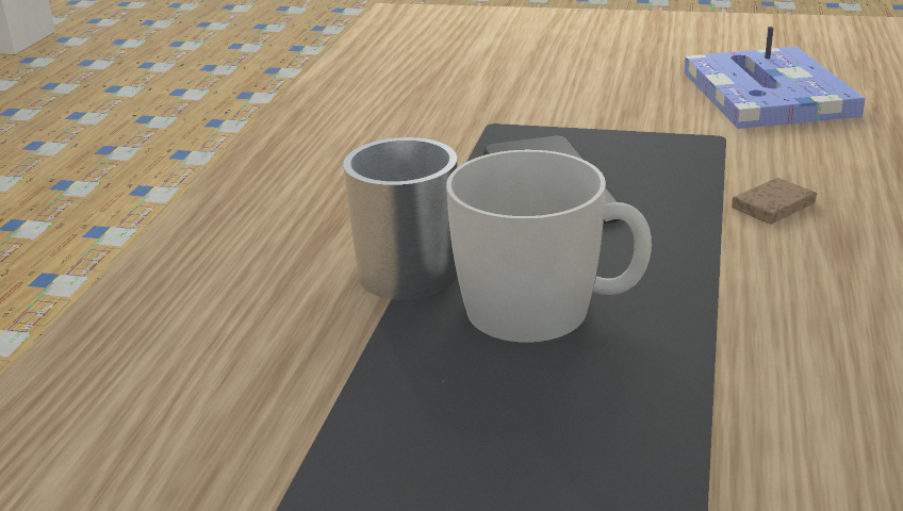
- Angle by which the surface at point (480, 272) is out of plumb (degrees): 5
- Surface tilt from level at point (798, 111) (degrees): 90
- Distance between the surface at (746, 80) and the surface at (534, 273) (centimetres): 44.2
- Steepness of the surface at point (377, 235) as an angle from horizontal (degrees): 88
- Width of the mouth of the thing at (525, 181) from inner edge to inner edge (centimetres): 8.7
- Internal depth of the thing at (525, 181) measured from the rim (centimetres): 8.2
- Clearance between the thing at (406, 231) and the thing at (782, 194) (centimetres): 21.1
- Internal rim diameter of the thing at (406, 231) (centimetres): 6.2
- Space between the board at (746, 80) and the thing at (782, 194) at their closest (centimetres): 11.5
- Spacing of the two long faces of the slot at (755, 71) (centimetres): 1.8
